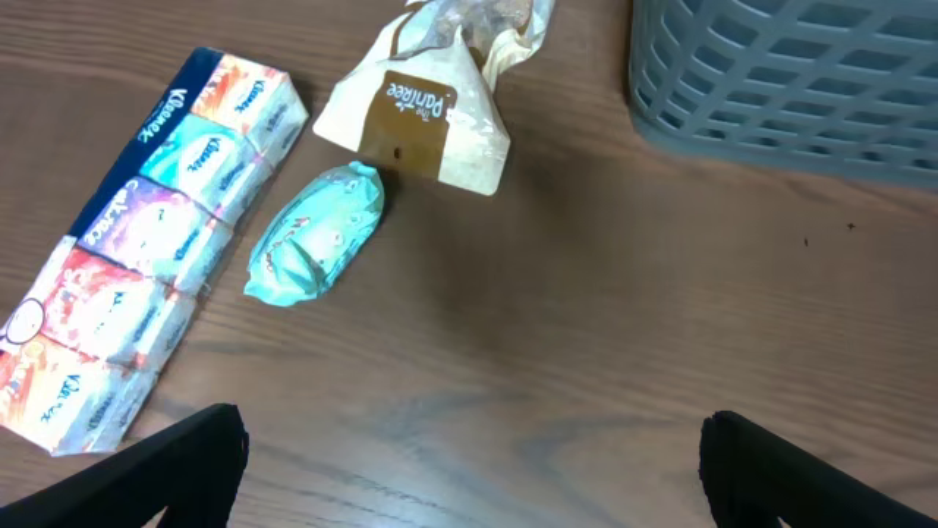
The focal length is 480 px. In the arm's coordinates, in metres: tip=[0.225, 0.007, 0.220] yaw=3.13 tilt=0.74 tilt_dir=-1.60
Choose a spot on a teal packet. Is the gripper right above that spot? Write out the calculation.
Teal packet: pixel (320, 229)
Where the gripper would land: (465, 412)
Error right in the image ≈ -0.094 m
Error up in the image ≈ 0.113 m
Image right, in the arm's axes = (cos(yaw), sin(yaw)) = (cos(3.13), sin(3.13)) = (-1.000, 0.012)
Image up, in the arm's axes = (-sin(yaw), cos(yaw)) = (-0.012, -1.000)
Move = error right * image right + error up * image up = -0.094 * (-1.000, 0.012) + 0.113 * (-0.012, -1.000) = (0.093, -0.114) m
Target = tip + move = (0.225, 0.007) + (0.093, -0.114) = (0.318, -0.107) m
Distance to move = sqrt(0.093^2 + (-0.114)^2) = 0.147 m
Lined up (within 0.02 m)? 0.147 >= 0.02, so no
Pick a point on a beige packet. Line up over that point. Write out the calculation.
Beige packet: pixel (412, 112)
Where the gripper would land: (465, 412)
Error right in the image ≈ -0.040 m
Error up in the image ≈ 0.209 m
Image right, in the arm's axes = (cos(yaw), sin(yaw)) = (cos(3.13), sin(3.13)) = (-1.000, 0.012)
Image up, in the arm's axes = (-sin(yaw), cos(yaw)) = (-0.012, -1.000)
Move = error right * image right + error up * image up = -0.040 * (-1.000, 0.012) + 0.209 * (-0.012, -1.000) = (0.037, -0.209) m
Target = tip + move = (0.225, 0.007) + (0.037, -0.209) = (0.262, -0.202) m
Distance to move = sqrt(0.037^2 + (-0.209)^2) = 0.212 m
Lined up before moving (within 0.02 m)? 0.212 >= 0.02, so no
